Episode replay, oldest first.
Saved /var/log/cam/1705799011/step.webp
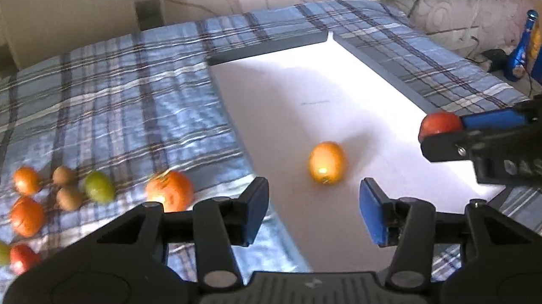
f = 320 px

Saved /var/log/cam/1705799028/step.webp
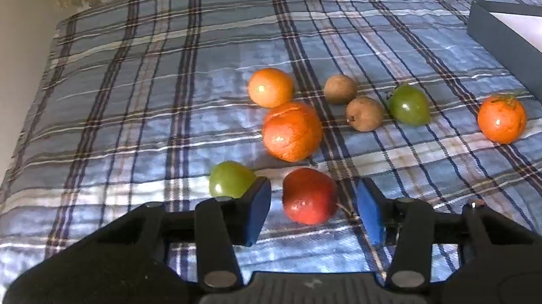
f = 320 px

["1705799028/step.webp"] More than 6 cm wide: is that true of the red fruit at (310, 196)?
No.
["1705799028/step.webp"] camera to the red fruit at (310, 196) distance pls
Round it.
13 cm.
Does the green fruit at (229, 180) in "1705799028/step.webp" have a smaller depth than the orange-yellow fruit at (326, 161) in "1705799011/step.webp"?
Yes.
